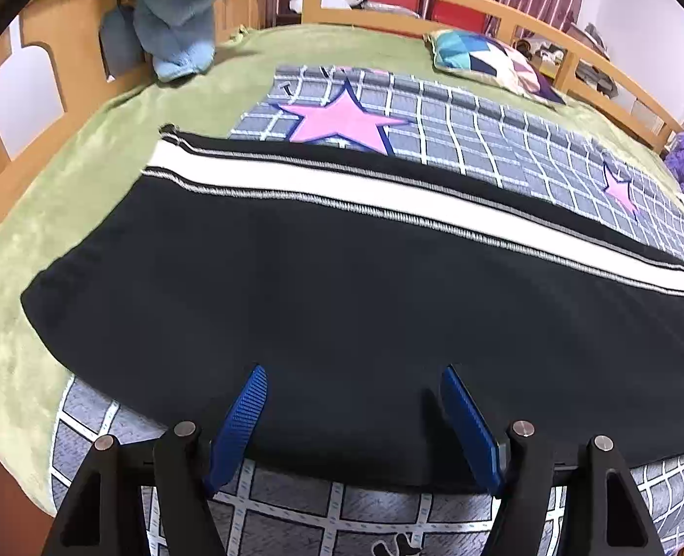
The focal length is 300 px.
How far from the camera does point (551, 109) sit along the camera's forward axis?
22.25 inches

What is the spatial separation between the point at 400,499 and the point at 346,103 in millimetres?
424

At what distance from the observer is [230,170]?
218mm

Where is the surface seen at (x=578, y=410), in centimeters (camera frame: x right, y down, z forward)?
(15.2, 8.4, 13.7)

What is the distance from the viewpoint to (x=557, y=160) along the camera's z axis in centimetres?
35.3

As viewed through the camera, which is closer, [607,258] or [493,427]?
[493,427]

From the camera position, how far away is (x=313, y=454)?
12.2cm

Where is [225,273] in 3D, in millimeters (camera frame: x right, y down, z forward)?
(-70, -3, 172)

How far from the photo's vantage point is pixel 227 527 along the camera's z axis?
98 mm

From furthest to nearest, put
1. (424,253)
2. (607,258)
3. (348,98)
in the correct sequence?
(348,98) → (607,258) → (424,253)

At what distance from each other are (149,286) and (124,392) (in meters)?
0.07

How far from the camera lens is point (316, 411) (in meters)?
0.13

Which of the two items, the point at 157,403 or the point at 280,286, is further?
the point at 280,286

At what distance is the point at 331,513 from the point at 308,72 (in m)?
0.49

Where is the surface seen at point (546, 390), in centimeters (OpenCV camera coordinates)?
(12.5, 6.8, 14.6)

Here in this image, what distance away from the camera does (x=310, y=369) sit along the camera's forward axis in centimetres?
14.6

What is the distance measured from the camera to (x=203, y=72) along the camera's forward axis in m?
0.46

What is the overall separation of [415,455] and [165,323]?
150 millimetres

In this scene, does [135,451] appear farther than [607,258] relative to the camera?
No

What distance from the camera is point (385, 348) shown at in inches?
6.12

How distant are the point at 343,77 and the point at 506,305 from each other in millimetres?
378

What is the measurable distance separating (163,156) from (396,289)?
21.9 centimetres

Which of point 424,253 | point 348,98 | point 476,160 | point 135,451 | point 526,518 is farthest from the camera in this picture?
point 348,98
